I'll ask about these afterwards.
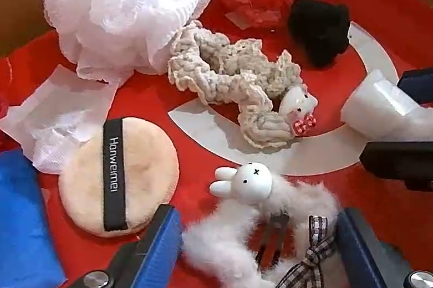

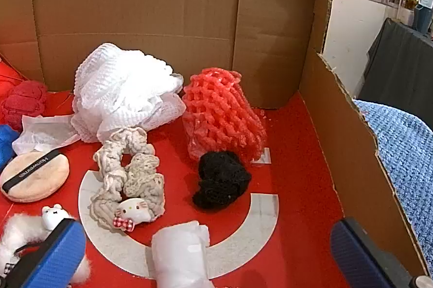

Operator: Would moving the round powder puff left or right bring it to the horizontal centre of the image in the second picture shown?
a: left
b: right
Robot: b
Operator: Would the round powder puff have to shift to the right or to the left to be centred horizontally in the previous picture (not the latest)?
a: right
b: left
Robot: a
